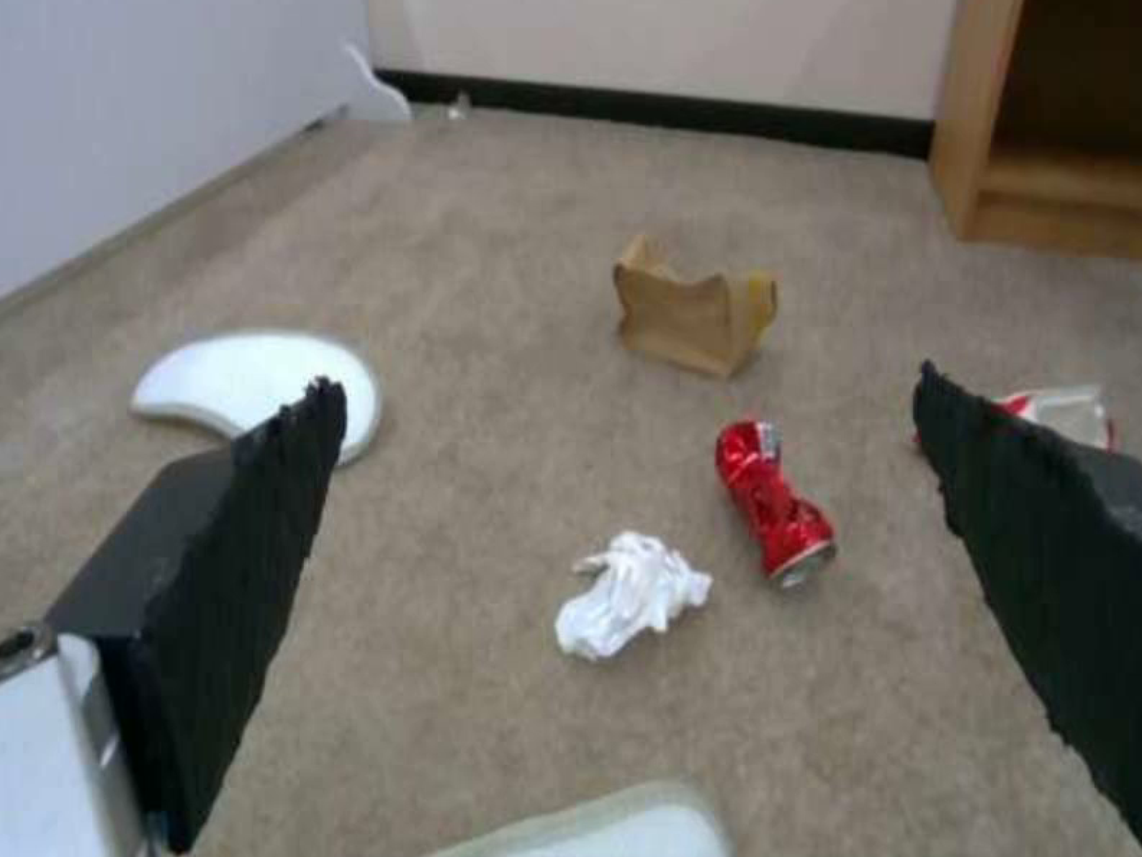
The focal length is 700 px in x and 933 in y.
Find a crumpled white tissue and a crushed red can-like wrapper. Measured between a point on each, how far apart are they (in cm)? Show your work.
Crumpled white tissue: pixel (630, 592), depth: about 51.2 cm
Crushed red can-like wrapper: pixel (774, 503), depth: about 53.8 cm
Offset across the image: about 12.2 cm
Depth offset = 53.8 - 51.2 = 2.6 cm
Total distance = sqrt(offset across the image^2 + depth offset^2) = sqrt(12.2^2 + 2.6^2) = 12.5 cm
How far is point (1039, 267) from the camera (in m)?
0.962
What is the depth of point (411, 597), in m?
0.534
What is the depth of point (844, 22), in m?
1.255
